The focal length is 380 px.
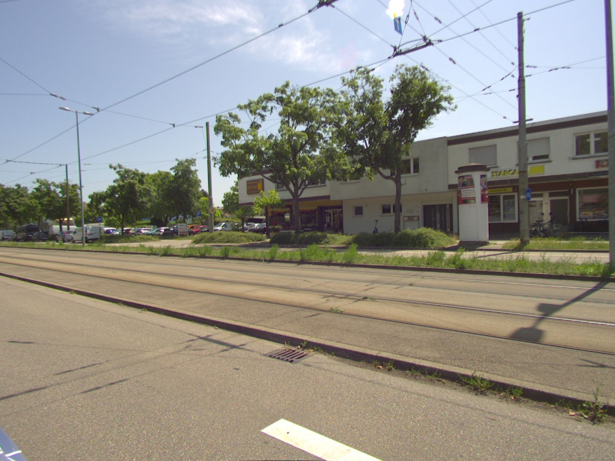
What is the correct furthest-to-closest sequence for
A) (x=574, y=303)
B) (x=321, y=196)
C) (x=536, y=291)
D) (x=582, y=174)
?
1. (x=321, y=196)
2. (x=582, y=174)
3. (x=536, y=291)
4. (x=574, y=303)

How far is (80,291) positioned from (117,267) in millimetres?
5930

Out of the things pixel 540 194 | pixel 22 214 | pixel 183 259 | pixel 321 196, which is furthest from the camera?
pixel 22 214

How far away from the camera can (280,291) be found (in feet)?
28.1

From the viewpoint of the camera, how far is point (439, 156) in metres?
27.8

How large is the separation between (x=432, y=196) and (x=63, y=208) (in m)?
52.7

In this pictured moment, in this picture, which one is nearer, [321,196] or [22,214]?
[321,196]

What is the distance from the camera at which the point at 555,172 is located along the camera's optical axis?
23833 mm

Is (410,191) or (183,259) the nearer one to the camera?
(183,259)

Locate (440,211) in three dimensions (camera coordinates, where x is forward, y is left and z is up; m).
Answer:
(30.46, -10.33, 1.43)

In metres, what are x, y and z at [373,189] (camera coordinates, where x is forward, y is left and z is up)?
(31.13, -5.27, 3.22)

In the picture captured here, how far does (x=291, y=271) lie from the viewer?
12110mm

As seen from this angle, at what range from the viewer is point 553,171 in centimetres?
2392

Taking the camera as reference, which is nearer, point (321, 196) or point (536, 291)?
point (536, 291)

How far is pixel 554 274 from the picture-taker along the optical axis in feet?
29.8

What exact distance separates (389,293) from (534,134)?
21671mm

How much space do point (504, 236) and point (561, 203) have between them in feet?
14.8

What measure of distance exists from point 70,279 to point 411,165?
2415cm

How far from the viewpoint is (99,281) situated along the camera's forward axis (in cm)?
1097

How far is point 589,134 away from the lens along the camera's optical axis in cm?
2292

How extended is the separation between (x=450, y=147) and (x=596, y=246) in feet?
39.8

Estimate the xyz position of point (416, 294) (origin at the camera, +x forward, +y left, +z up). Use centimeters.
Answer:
(759, -210, -122)

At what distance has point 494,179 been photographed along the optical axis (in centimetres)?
2591
